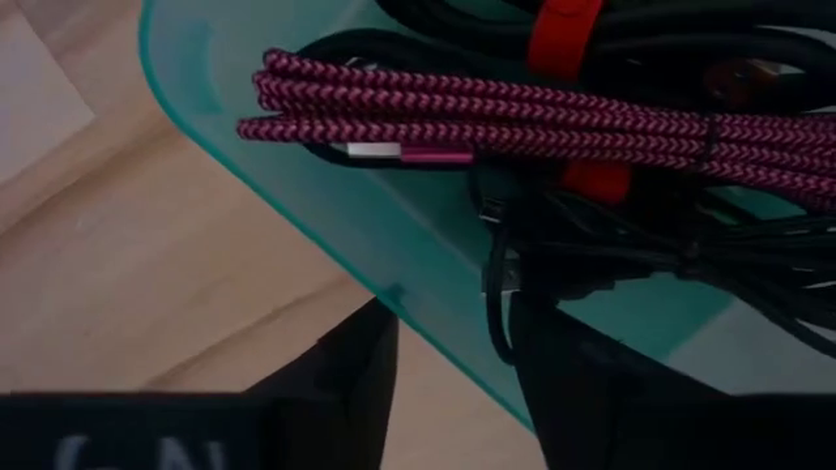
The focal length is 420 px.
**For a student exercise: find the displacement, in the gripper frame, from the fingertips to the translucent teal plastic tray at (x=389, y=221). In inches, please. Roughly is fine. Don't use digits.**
left by one inch; up by zero inches; forward by two inches

